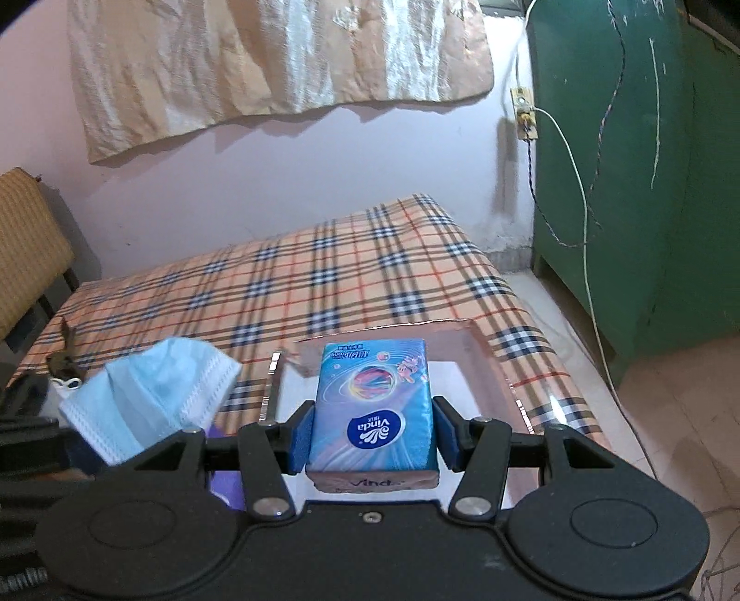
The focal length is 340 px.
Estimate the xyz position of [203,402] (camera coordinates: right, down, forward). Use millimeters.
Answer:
(-71, 32, 130)

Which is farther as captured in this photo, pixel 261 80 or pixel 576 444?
pixel 261 80

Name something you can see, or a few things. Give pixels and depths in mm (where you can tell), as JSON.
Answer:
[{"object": "green cabinet", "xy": [648, 162], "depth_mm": 451}, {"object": "blue tissue pack", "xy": [373, 407], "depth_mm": 128}, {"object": "plaid sheet", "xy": [287, 287], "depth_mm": 465}, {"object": "white cable", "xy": [585, 241]}, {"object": "clear tray", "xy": [479, 338]}]

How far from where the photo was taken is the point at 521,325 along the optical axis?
33.7cm

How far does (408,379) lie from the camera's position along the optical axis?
13.7 centimetres

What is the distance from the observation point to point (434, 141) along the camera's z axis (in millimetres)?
909

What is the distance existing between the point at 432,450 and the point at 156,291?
1.915 ft

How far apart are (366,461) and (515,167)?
111.6 cm

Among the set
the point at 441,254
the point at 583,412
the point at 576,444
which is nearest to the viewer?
the point at 576,444

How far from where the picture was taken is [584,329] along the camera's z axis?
2.922 ft

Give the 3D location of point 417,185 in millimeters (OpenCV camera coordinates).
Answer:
(132, -427, 992)

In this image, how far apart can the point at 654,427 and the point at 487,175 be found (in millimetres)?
879

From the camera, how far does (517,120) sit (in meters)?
0.778

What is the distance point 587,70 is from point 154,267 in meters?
1.055

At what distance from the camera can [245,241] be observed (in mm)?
1053

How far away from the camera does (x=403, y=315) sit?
38.4 cm

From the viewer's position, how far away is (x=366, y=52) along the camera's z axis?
72.4 centimetres

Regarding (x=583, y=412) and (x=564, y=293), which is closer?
(x=583, y=412)
